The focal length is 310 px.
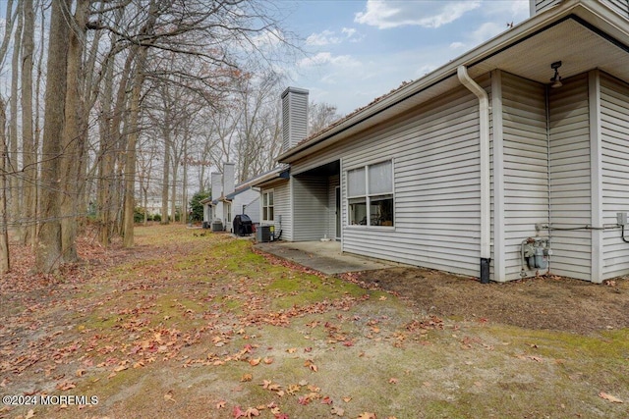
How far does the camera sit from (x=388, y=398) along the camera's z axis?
6.96 feet

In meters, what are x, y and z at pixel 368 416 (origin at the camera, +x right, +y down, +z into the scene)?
(0.33, 1.29, 1.94)

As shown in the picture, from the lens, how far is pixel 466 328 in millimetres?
3246

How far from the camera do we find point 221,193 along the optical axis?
80.7 feet

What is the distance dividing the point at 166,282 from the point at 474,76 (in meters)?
6.51

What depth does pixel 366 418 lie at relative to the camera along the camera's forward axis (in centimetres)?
192

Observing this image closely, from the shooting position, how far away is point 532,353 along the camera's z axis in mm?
2641

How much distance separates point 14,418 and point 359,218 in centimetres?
673

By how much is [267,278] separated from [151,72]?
683cm

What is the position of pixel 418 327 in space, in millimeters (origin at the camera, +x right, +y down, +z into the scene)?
(1107, 1259, 3334)

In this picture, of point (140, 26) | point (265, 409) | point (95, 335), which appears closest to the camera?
point (265, 409)

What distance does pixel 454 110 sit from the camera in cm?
524

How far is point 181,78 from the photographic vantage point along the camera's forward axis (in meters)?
9.14

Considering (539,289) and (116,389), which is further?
(539,289)

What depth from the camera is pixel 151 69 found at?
10453mm

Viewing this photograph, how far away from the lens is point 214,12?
682 cm

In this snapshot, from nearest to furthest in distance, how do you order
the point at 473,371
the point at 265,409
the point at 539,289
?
the point at 265,409
the point at 473,371
the point at 539,289

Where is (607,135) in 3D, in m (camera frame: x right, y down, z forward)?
(4.36, -1.10, 4.64)

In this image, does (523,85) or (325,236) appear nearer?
(523,85)

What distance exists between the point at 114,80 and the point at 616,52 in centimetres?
1486

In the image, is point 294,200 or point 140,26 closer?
point 140,26

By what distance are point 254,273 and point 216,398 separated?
4.53 metres

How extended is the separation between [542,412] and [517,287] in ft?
9.50
